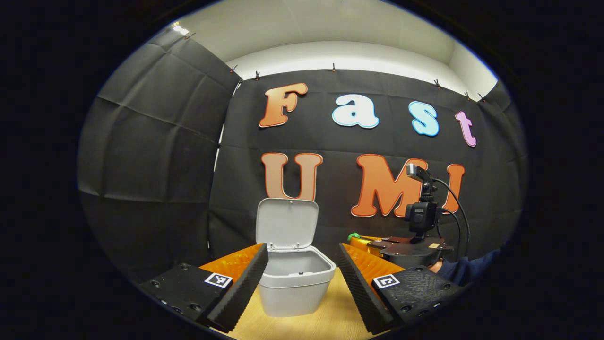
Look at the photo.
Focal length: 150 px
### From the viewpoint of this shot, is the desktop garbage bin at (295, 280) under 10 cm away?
No

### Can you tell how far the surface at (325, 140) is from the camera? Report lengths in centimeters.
Roughly 77 cm

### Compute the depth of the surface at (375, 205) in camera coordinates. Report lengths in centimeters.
Roughly 66 cm

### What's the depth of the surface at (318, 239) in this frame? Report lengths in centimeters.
Roughly 73 cm

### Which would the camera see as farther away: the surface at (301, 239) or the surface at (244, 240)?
The surface at (244, 240)

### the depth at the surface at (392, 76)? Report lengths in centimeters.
Roughly 72 cm

